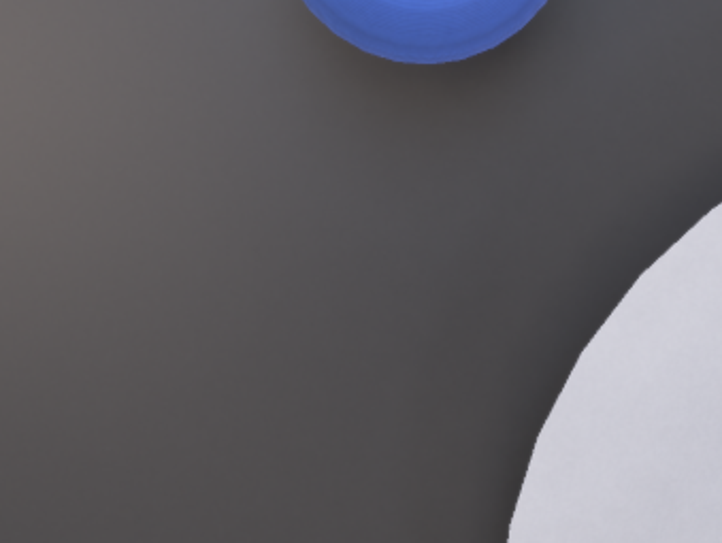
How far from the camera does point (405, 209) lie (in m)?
0.190

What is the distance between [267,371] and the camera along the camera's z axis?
0.642 ft

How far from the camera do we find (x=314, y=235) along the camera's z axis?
19.2 centimetres

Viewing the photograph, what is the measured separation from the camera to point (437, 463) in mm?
197

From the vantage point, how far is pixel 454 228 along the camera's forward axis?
0.624ft

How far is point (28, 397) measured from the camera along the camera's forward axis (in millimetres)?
198
